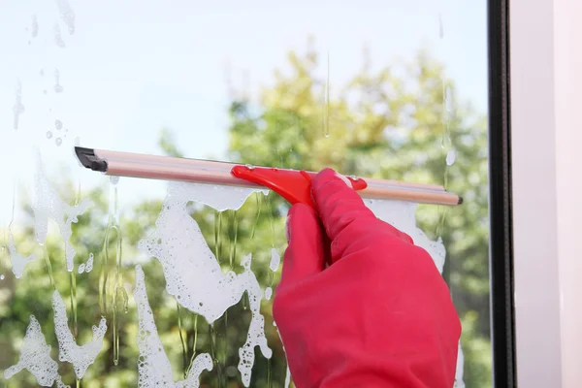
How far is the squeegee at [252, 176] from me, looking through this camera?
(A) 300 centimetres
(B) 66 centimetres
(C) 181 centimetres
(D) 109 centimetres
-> B
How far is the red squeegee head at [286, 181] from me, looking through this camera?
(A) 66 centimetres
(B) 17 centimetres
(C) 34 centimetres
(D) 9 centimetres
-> A
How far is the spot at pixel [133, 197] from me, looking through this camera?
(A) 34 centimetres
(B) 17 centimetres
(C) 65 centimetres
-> C
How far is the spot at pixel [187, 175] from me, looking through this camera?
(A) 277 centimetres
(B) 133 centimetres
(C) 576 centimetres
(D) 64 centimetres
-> D
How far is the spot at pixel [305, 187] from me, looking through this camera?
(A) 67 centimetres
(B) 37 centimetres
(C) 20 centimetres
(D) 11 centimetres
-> A
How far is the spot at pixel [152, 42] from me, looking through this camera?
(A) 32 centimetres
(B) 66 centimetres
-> B
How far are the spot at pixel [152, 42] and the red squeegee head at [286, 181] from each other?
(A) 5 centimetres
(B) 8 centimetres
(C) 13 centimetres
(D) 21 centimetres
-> C
